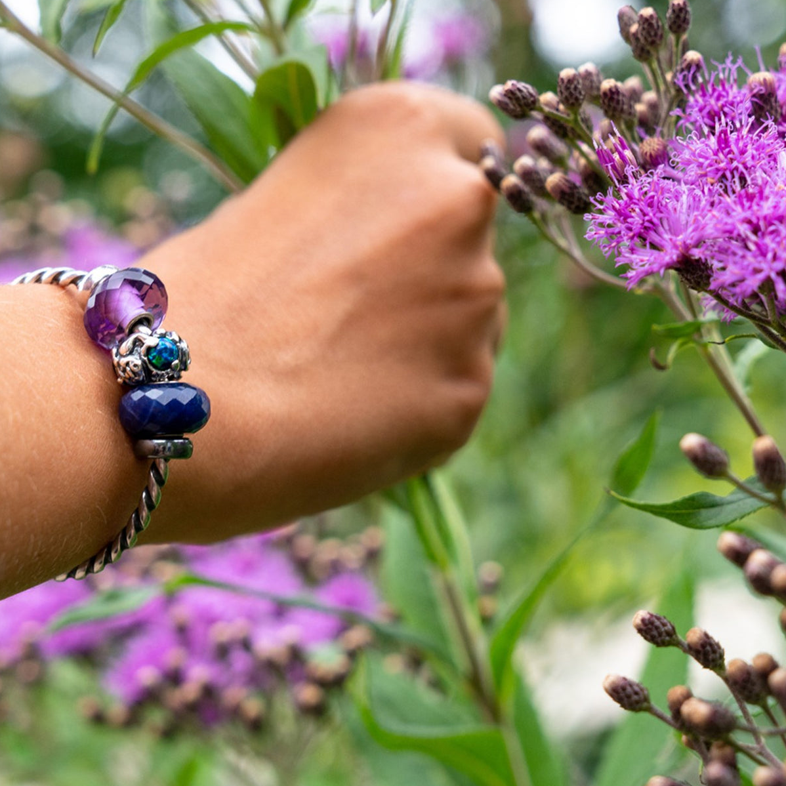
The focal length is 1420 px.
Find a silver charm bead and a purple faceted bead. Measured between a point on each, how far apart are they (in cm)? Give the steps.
Silver charm bead: at (151, 357), depth ≈ 24.0 cm
Purple faceted bead: at (124, 305), depth ≈ 24.2 cm
Difference across the image ≈ 1.0 cm
Depth difference = 24.2 - 24.0 = 0.2 cm
Straight-line distance = sqrt(difference across the image^2 + depth difference^2) = sqrt(1.0^2 + 0.2^2) = 1.0 cm
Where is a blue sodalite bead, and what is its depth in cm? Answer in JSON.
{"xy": [165, 410], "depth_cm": 23.5}
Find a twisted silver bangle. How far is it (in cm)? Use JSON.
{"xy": [156, 465], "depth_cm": 24.0}
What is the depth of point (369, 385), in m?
0.282
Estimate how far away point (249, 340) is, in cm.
27.5
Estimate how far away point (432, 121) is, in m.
0.305
